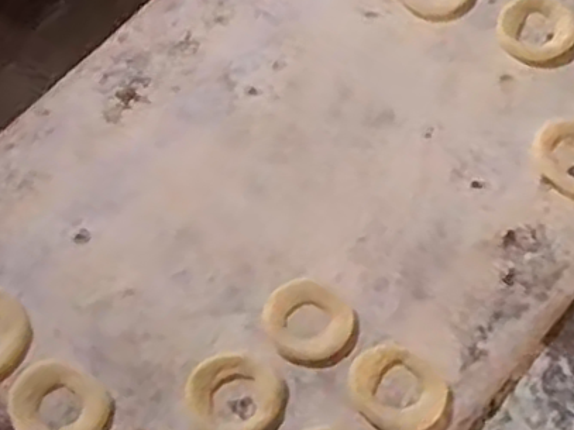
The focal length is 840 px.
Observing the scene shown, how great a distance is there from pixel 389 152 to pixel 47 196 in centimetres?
27.3

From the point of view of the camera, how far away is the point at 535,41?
697 millimetres

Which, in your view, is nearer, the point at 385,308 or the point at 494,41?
the point at 385,308

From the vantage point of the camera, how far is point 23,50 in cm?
187.5

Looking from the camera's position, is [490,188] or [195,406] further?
[490,188]

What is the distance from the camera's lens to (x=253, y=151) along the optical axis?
2.188ft

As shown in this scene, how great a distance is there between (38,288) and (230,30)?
268mm

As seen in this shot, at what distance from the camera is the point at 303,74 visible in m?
0.701

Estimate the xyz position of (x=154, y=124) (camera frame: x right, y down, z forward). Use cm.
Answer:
(-10.8, -7.4, 68.6)

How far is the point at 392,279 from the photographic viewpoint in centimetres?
62.5

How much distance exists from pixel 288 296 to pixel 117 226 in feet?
0.477

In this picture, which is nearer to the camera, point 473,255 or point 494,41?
point 473,255

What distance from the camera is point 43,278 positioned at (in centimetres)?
63.5

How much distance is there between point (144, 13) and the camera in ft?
2.388

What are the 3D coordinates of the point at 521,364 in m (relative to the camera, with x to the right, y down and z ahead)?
(0.166, 0.106, 0.602)

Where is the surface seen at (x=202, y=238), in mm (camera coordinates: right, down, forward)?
(-64, 18, 638)

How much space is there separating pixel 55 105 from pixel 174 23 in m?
0.122

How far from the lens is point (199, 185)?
0.655 meters

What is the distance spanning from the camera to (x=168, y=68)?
2.309 feet

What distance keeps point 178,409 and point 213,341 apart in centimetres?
5.4

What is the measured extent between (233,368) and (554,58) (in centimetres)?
35.8
